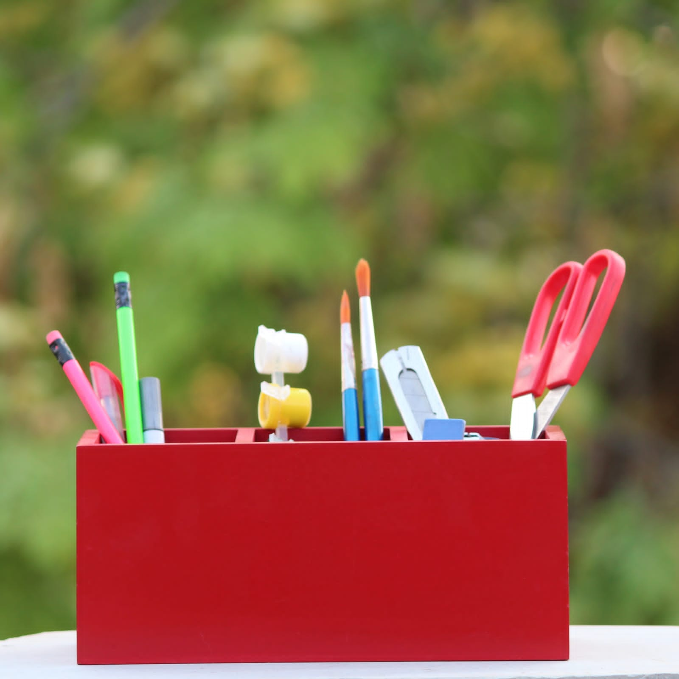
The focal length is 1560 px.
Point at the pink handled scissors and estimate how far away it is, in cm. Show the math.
Pixel: (562, 338)
Opposite edges: (516, 437), (603, 250)
Size in the image = √((603 − 516)² + (437 − 250)²) = 206 px
Actual size ≈ 9.7 cm
Depth = focal length × actual size ÷ size in the image = 1560 × 9.7 ÷ 206 = 73.5 cm
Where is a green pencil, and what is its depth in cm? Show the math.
Pixel: (128, 358)
Opposite edges: (120, 271), (135, 442)
Size in the image = √((135 − 120)² + (442 − 271)²) = 172 px
Actual size ≈ 8.1 cm
Depth = focal length × actual size ÷ size in the image = 1560 × 8.1 ÷ 172 = 73.5 cm
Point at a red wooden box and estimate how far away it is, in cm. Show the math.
Pixel: (322, 549)
Opposite edges: (77, 549), (566, 546)
Size in the image = √((566 − 77)² + (549 − 546)²) = 489 px
Actual size ≈ 22.1 cm
Depth = focal length × actual size ÷ size in the image = 1560 × 22.1 ÷ 489 = 70.5 cm
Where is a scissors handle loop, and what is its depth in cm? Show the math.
Pixel: (575, 318)
Opposite edges: (553, 388), (612, 250)
Size in the image = √((612 − 553)² + (388 − 250)²) = 150 px
Actual size ≈ 6.9 cm
Depth = focal length × actual size ÷ size in the image = 1560 × 6.9 ÷ 150 = 71.8 cm
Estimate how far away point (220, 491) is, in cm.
70.6
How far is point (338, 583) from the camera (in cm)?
70.7
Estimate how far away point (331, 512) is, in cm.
70.9
